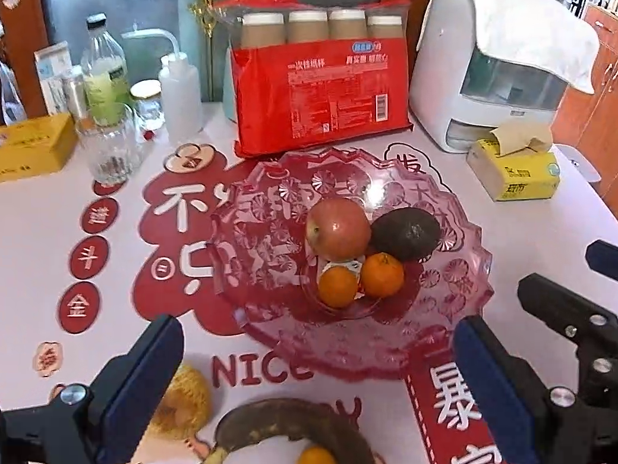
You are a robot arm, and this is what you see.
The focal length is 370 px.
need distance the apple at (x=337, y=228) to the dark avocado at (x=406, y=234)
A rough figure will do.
Roughly 69 mm.
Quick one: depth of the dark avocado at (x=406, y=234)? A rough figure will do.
Roughly 359 mm.
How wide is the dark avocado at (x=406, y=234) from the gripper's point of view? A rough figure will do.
Roughly 74 mm.
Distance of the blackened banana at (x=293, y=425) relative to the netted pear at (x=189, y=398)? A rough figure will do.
Roughly 83 mm.
